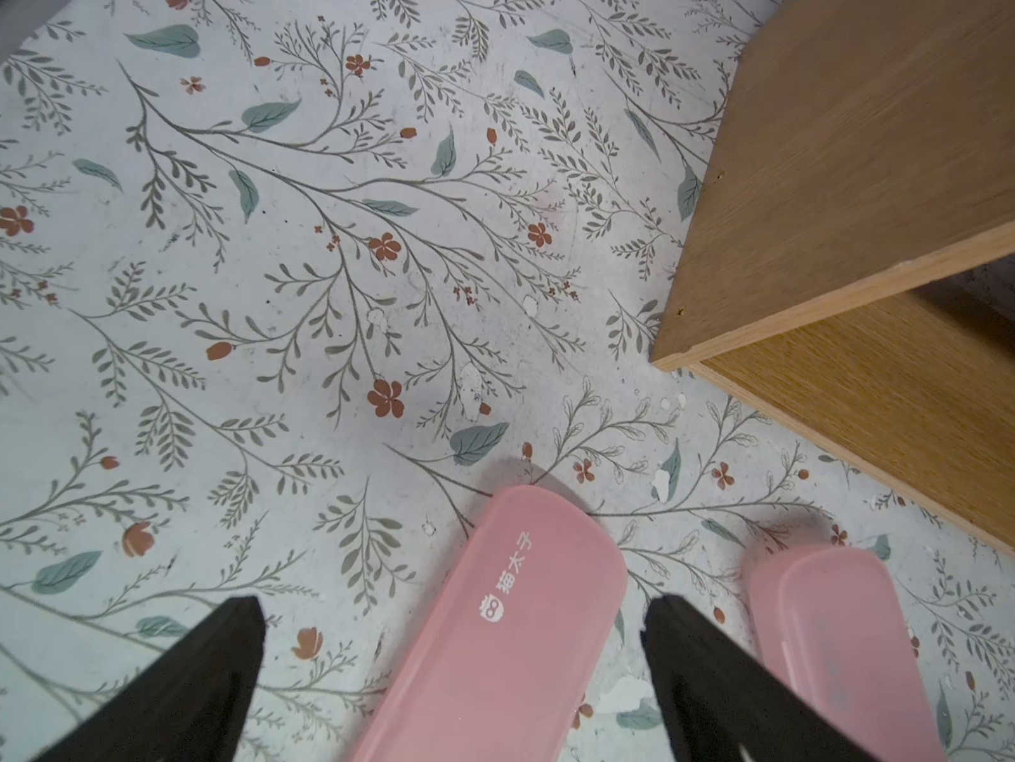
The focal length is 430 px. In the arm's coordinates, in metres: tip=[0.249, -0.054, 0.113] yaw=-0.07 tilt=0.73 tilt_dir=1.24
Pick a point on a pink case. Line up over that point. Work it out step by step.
Pink case: at (492, 678)
Going straight down, the gripper lands at: (414, 549)
Error right in the image ~ 0.032 m
Error up in the image ~ -0.047 m
Image right, in the arm's axes = (cos(yaw), sin(yaw)) = (cos(-0.07), sin(-0.07)) = (0.998, -0.070)
Image up, in the arm's axes = (-sin(yaw), cos(yaw)) = (0.070, 0.998)
Move = error right * image right + error up * image up = 0.032 * (0.998, -0.070) + (-0.047) * (0.070, 0.998) = (0.029, -0.049) m
Goal = tip + move = (0.249, -0.054) + (0.029, -0.049) = (0.278, -0.103) m
Distance to move = sqrt(0.029**2 + (-0.049)**2) = 0.057 m
Lined up already (within 0.02 m)? 0.057 >= 0.02, so no
